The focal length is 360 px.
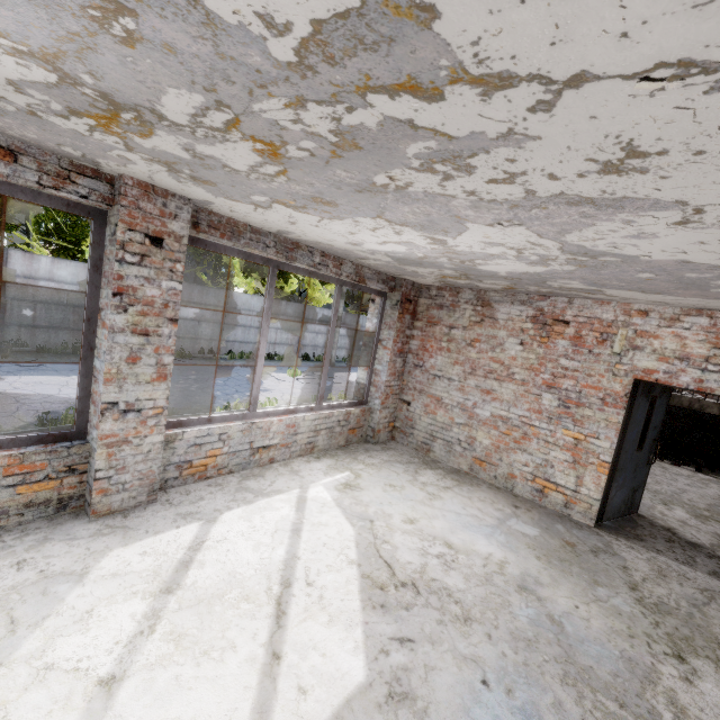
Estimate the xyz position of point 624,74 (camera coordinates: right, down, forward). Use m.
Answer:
(0.79, -0.85, 1.08)

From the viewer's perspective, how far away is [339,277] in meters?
5.58

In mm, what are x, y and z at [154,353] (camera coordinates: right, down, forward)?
(-2041, -61, 3578)

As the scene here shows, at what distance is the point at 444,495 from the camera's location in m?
5.32

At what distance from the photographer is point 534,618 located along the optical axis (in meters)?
3.22

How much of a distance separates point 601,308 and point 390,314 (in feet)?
10.8

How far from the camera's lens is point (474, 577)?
362cm

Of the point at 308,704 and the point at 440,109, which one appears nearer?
the point at 440,109

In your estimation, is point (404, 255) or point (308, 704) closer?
point (308, 704)

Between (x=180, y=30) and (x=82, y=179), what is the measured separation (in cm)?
254

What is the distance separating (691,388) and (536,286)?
2273mm

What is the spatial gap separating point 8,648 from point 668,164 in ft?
14.3

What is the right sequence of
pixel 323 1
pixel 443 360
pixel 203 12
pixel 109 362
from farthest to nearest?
pixel 443 360 > pixel 109 362 > pixel 203 12 > pixel 323 1

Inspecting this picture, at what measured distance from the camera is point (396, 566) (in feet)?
11.7

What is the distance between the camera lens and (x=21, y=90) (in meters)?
1.88

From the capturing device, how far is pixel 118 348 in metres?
3.33

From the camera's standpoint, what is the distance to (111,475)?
3516mm

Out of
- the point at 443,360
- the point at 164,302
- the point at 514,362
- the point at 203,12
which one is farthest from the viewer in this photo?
the point at 443,360

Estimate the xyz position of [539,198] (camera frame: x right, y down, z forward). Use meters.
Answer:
(1.03, -0.93, 2.07)

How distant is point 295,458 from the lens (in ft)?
18.6

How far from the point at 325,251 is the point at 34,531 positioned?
4.41m

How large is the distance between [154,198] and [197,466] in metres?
3.00

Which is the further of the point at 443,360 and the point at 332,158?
the point at 443,360
